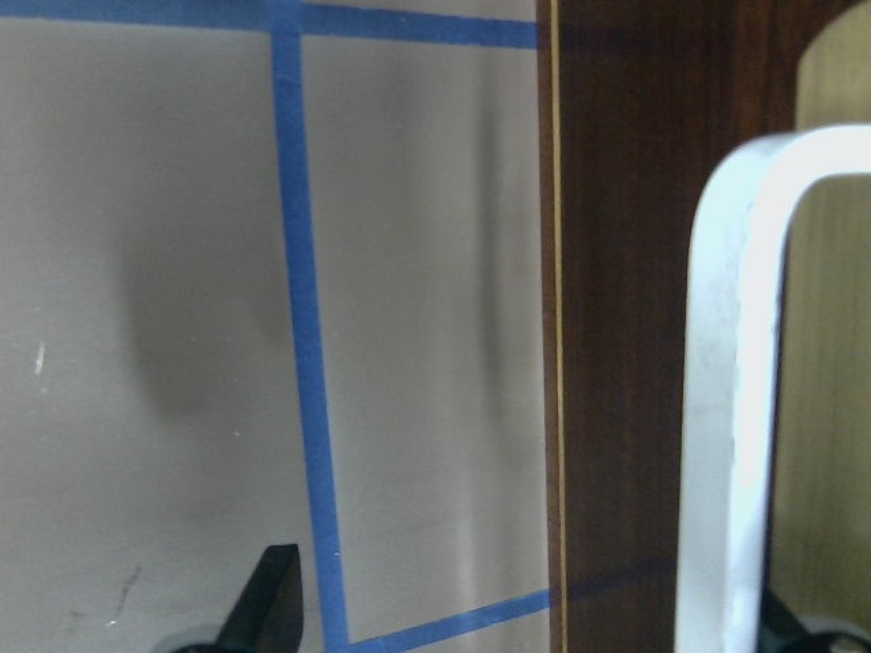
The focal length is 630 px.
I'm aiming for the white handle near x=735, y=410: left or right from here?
Hmm, right.
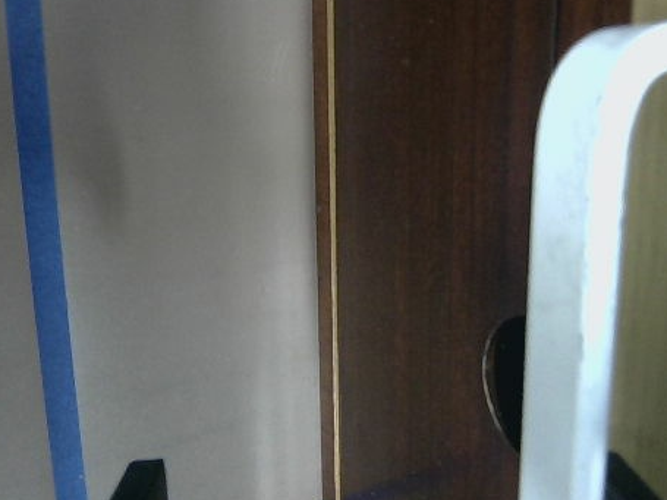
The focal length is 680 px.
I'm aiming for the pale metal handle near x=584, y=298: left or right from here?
Hmm, right.
